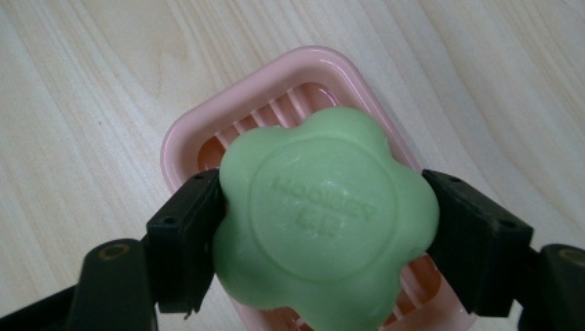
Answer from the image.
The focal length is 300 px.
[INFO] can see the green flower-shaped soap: Y.
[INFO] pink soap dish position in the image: [200, 130]
